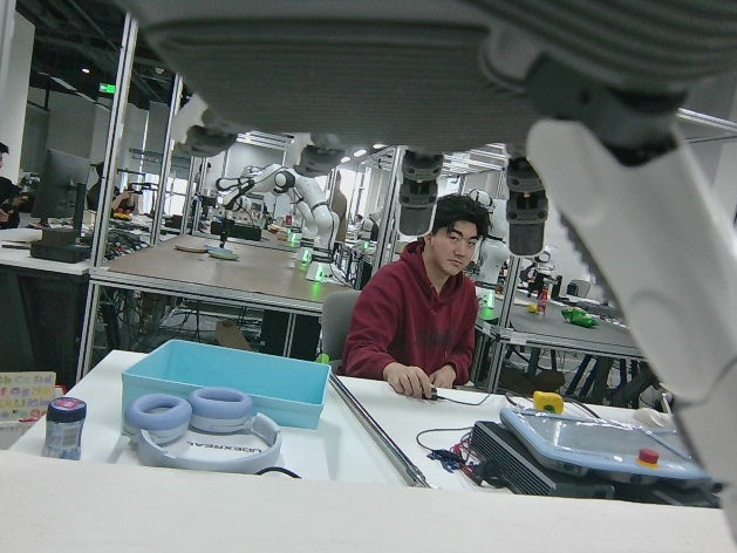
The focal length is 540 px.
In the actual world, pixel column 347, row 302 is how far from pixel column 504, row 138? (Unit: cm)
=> 186.2cm
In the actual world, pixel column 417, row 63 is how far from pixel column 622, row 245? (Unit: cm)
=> 4.3cm
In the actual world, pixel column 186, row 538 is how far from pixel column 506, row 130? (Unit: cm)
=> 53.1cm
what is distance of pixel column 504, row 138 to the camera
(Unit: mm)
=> 100mm
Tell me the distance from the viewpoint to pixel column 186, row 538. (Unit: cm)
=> 50.8cm
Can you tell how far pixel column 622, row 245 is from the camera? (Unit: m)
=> 0.086m
